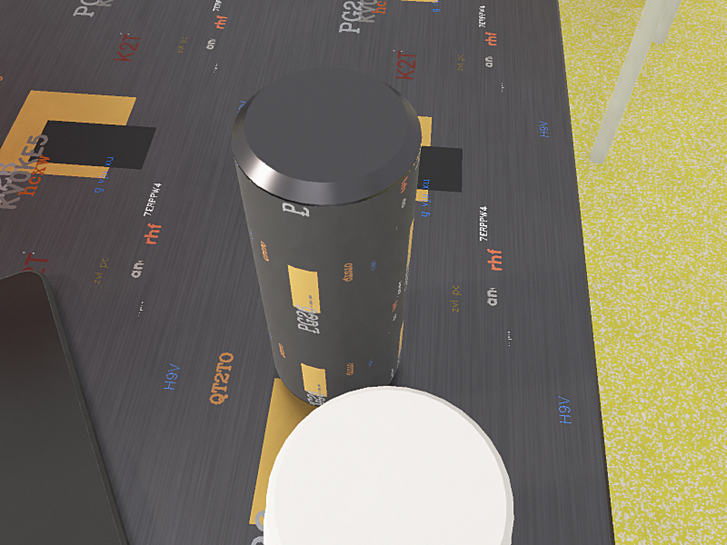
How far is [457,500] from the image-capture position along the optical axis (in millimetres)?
166

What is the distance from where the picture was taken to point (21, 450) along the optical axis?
0.909 ft

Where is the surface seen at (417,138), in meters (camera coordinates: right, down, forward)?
(0.015, -0.037, 0.201)

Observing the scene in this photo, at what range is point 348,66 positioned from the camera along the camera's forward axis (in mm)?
417

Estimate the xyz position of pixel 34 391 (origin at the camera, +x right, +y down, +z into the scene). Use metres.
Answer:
(-0.131, 0.048, 0.291)

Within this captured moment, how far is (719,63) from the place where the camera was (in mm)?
1452

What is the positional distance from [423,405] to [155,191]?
230 mm

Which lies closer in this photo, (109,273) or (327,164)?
(327,164)

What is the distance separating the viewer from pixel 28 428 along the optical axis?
0.282 m

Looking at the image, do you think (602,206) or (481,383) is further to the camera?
(602,206)

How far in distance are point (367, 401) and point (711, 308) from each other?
1083 millimetres

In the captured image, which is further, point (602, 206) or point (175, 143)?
point (602, 206)

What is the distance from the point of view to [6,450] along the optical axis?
0.909 ft

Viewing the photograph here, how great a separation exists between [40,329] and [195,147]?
0.125 meters

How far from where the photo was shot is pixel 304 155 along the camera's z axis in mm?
193

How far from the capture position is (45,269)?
13.20 inches

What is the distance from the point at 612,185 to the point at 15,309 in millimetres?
1126

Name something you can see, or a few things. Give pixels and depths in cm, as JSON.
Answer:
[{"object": "can", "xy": [330, 223], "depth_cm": 19.5}]
